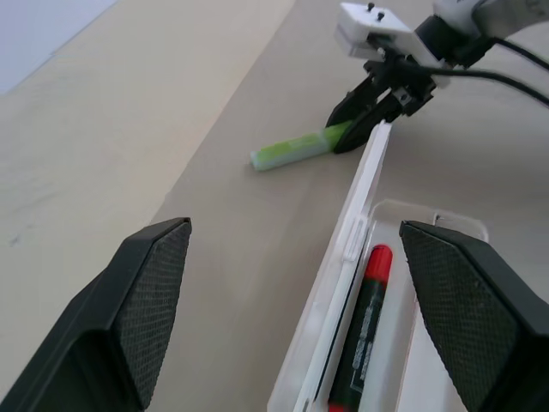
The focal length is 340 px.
Operator: Work out how much farther the surface at (377,102) lies from the camera than the surface at (473,278) does.
Robot: 25.2 centimeters.
Operator: I'm wondering how far the surface at (358,285) is from the surface at (130,314).
Robot: 21.6 centimeters.
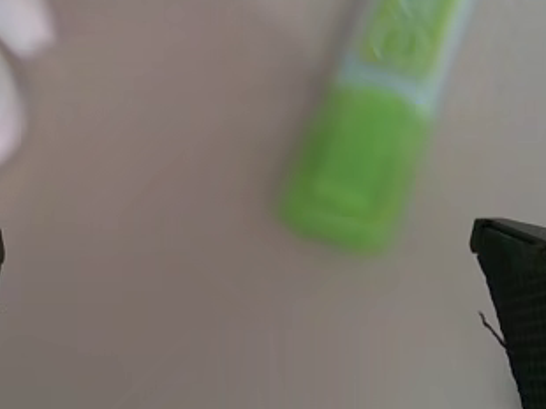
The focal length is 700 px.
Operator: I'm wondering how far the surface at (286,184) is from the surface at (275,161).
Robot: 0.7 centimeters.
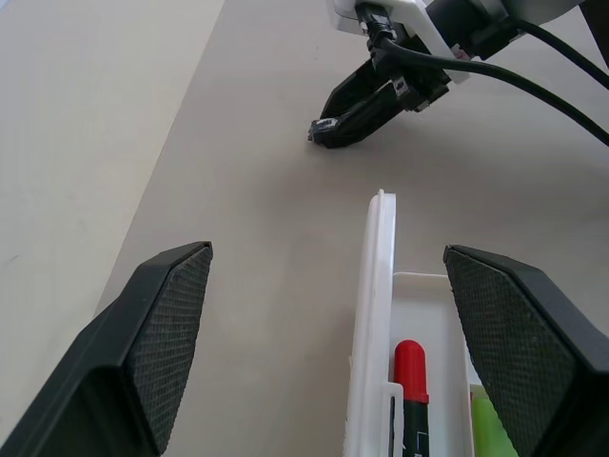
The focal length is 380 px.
Operator: I'm wondering how far the surface at (291,249) is from the surface at (532,278).
Robot: 20.1 centimeters.
